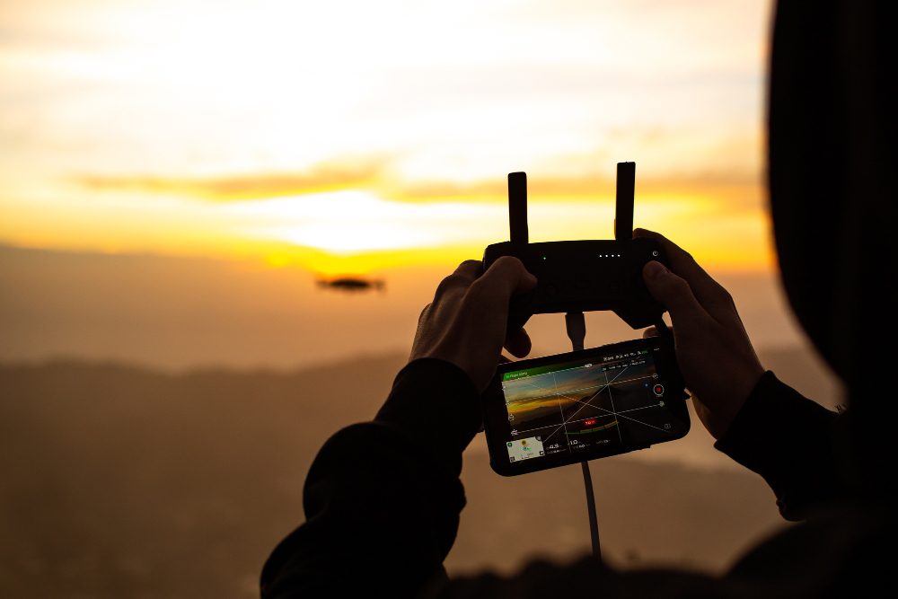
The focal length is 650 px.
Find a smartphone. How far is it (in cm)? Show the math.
Position in the image: (584, 406)
Edge pixels: (485, 427), (684, 384)
Size in pixels = sqrt((684 - 485)^2 + (427 - 384)^2) = 204 px
Actual size ≈ 15.3 cm
Distance = focal length * actual size / size in pixels = 650 * 15.3 / 204 = 48.8 cm
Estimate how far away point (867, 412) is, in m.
0.234
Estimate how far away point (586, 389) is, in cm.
49.5
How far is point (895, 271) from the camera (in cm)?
23.0
